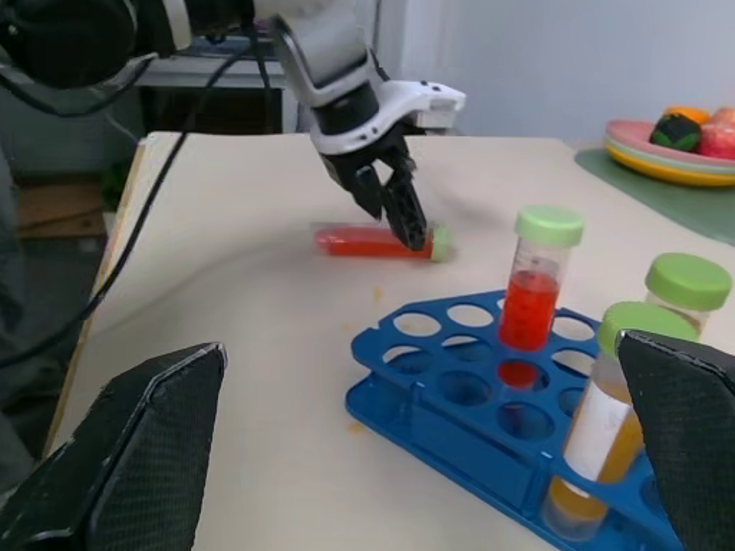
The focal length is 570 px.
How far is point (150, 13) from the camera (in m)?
0.299
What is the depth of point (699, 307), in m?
0.242
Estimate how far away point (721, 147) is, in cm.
69.7
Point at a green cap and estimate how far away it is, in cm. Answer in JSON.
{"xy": [692, 283], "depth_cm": 24.1}
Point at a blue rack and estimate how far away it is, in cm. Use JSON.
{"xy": [434, 395], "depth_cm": 28.4}
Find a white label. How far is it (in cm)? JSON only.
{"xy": [600, 413], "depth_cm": 21.5}
